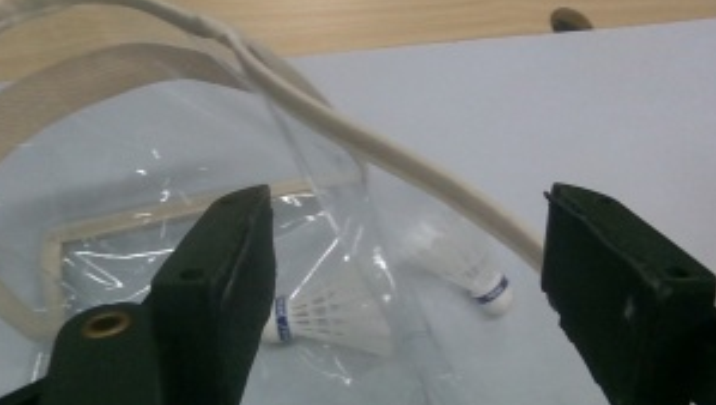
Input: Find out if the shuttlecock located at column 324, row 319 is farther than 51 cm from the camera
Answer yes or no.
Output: no
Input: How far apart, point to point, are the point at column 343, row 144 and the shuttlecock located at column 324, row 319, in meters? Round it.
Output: roughly 0.19 m
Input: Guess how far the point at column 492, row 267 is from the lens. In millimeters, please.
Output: Its depth is about 338 mm.
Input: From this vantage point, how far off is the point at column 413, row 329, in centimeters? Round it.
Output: About 34 cm.
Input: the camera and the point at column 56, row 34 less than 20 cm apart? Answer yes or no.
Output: no
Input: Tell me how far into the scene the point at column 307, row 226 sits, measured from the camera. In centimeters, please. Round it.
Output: 35 cm or so.
